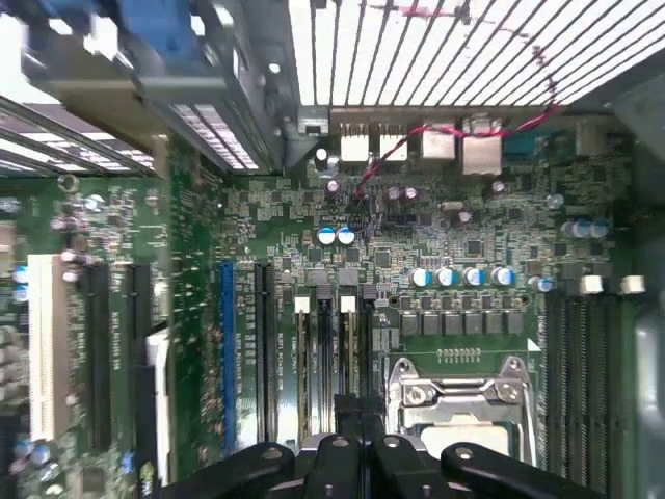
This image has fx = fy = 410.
- So how far away from us is the socket at 457,415 in this picture (m)? Roughly is fine.
- Roughly 0.20m.
- The motherboard at 457,224: less than 0.3m from camera? Yes or no?
- yes
- what is distance of the point at 140,231 to the camera
Give it in m. Roughly is fine.
- Around 0.20m.
- how far away is the point at 186,26 from the camera in this shot
Give it in m. Roughly is fine.
- 0.08m.
- Any idea how far the motherboard at 457,224 is from the point at 140,231 (m)? Roughly is fine.
- It's about 0.16m.
- In this picture, how far from the camera is the point at 457,298 (m)? Roughly is fine.
- 0.21m, roughly.
- Let me know the depth of the point at 401,175. Give it in m. Roughly is fine.
- 0.20m or so.
